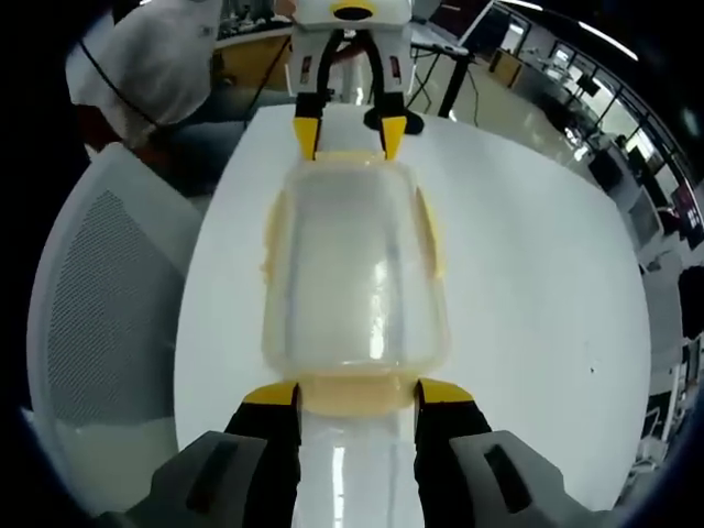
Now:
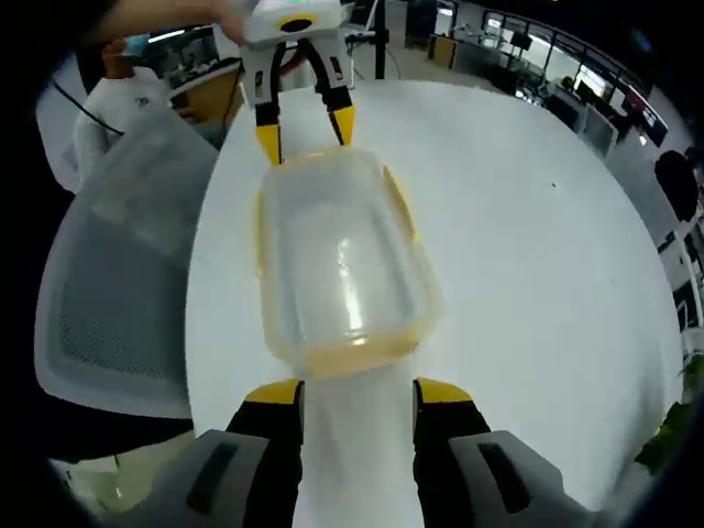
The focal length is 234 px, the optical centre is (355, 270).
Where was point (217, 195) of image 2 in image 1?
[193, 329]
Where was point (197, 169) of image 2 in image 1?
[169, 254]
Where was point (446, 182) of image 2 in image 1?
[492, 396]
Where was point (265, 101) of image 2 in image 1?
moved
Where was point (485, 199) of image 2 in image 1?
[518, 417]
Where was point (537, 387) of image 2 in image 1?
out of view
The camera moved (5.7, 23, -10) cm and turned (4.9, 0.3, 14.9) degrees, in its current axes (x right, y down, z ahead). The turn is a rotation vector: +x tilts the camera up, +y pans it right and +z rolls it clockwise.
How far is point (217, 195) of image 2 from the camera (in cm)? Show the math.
Match in image 1: (193, 329)
Lens distortion: too large to triangulate
Depth ≈ 28.7 cm
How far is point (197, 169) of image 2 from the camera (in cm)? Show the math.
Match in image 1: (169, 254)
Lens distortion: too large to triangulate
Depth ≈ 30.8 cm
